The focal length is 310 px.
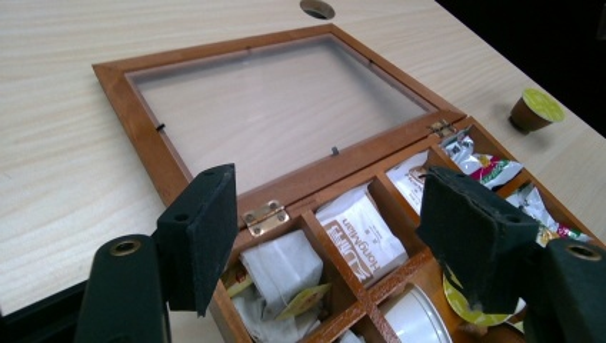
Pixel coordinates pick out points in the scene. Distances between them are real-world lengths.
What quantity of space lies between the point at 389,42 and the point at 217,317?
39.2cm

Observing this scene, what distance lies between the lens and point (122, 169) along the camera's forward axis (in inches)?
8.65

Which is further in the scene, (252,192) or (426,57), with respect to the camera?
(426,57)

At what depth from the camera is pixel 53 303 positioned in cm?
6.1

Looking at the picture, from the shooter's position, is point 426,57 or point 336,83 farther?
point 426,57

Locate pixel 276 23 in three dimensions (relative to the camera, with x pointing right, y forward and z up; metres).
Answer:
(-0.032, 0.370, 0.177)

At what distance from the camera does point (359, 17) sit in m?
0.430

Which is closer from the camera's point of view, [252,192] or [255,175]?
[252,192]

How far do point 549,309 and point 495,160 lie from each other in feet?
0.794

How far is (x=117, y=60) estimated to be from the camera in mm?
255

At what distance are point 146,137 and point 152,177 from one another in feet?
0.117

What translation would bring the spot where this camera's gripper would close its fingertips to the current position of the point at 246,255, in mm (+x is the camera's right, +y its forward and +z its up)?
(-40, 52, -37)

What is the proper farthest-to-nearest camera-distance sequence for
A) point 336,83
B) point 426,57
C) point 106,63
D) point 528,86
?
point 528,86
point 426,57
point 336,83
point 106,63

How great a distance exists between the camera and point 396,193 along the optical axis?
0.206 m

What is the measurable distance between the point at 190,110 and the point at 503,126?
356 mm

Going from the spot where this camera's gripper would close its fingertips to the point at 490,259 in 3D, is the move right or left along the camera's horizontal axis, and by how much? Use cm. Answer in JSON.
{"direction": "right", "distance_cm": 2.6}

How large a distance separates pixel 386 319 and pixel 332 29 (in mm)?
310

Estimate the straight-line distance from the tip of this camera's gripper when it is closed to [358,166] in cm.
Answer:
10.4

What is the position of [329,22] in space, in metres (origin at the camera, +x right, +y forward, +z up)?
(0.034, 0.403, 0.195)

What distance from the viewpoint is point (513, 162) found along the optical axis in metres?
0.254

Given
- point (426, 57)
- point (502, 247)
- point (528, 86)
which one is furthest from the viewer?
point (528, 86)

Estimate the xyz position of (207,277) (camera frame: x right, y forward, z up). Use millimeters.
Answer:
(-24, 77, -26)

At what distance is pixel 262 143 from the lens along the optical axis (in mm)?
264

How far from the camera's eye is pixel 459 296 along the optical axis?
188 mm

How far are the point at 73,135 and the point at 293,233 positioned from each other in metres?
0.179

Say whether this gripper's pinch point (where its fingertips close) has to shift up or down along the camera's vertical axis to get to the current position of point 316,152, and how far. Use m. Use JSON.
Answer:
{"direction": "up", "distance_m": 0.025}

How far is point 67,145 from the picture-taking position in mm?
219
